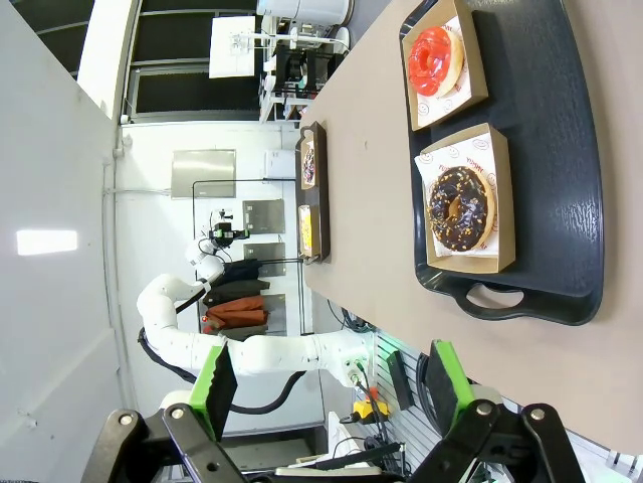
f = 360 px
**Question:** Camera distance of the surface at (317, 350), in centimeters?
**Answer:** 107.2

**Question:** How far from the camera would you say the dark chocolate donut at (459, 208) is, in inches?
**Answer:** 14.7

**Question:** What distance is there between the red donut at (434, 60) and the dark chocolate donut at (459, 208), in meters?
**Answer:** 0.181

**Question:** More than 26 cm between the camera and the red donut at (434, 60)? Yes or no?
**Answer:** yes

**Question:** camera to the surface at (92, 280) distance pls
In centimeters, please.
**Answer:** 314.2

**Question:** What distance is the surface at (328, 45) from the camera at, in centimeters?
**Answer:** 300.3

